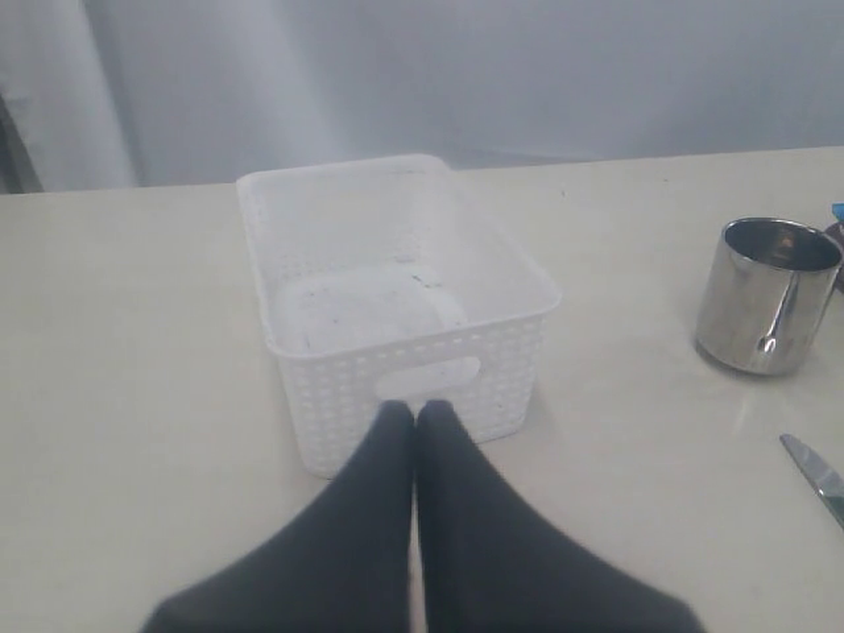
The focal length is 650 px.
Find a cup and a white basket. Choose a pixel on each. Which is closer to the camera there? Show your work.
Cup: pixel (789, 302), depth ≈ 36.9 cm
White basket: pixel (397, 296), depth ≈ 48.5 cm
Compare the depths: 36.9 < 48.5
Closer to the camera: cup
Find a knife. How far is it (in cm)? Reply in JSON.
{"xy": [819, 474], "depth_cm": 34.3}
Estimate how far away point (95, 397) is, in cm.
39.9
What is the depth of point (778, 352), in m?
0.391
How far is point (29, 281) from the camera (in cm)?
51.0
